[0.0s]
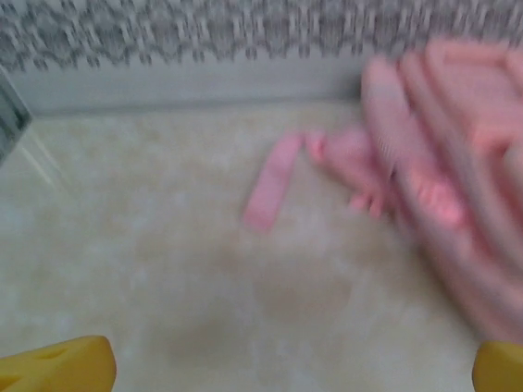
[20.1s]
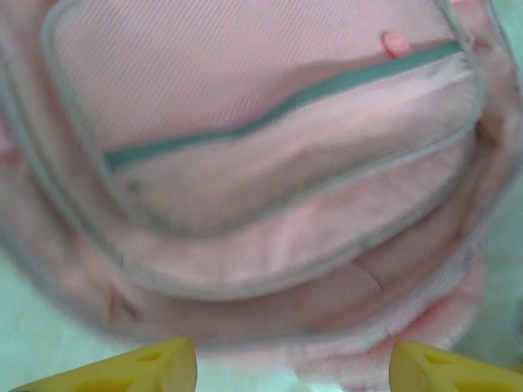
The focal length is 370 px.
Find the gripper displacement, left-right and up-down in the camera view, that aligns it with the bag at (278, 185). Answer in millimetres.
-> Left by 8 mm; up by 10 mm.
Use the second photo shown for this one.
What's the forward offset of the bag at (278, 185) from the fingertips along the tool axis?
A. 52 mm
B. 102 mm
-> B.
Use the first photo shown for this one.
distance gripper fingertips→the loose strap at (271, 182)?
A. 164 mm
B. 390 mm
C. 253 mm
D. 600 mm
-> C.
